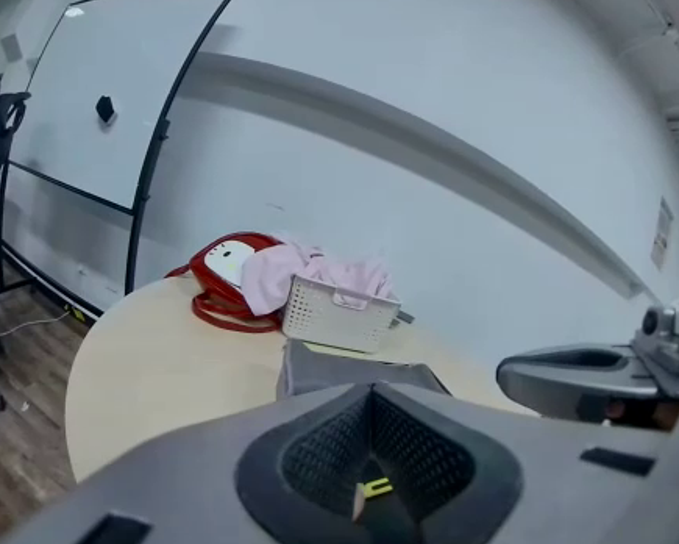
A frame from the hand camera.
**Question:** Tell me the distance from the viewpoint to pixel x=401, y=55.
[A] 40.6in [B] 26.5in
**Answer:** B

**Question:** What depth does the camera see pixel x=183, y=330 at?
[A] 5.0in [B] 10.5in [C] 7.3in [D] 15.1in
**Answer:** D

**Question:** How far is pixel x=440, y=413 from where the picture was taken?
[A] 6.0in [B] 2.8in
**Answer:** B

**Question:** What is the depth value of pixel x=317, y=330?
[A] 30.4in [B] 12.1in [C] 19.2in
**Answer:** C

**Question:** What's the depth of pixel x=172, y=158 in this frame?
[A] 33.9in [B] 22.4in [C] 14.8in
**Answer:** A

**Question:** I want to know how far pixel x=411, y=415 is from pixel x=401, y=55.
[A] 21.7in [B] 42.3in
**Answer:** B

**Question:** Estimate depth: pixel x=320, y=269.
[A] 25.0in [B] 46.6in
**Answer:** A

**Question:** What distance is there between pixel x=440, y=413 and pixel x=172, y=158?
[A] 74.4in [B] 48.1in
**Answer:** B

